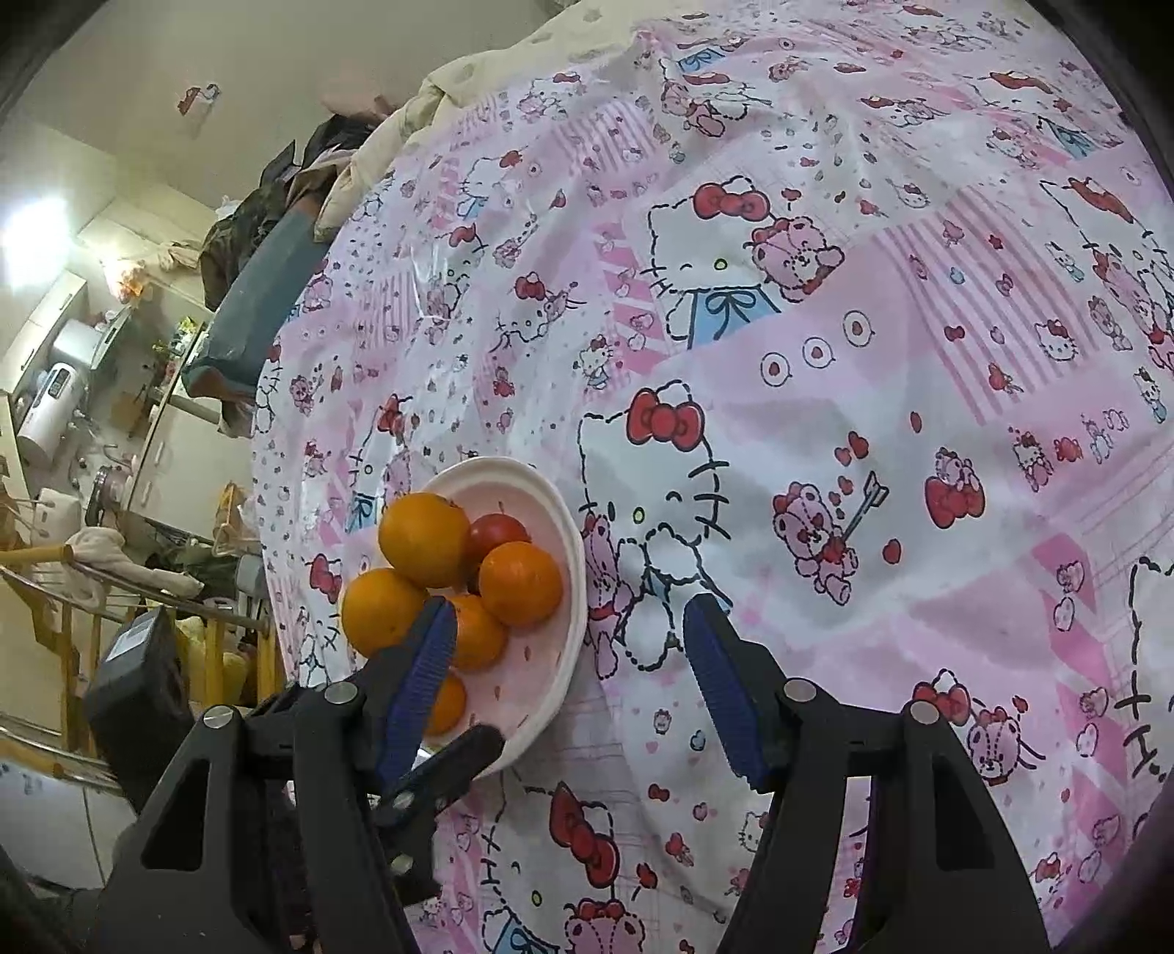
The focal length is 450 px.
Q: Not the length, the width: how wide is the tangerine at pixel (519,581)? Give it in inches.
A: The true width of the tangerine at pixel (519,581) is 1.7 inches.
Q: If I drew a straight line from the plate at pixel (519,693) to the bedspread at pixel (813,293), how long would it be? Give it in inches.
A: The plate at pixel (519,693) and the bedspread at pixel (813,293) are 9.9 inches apart.
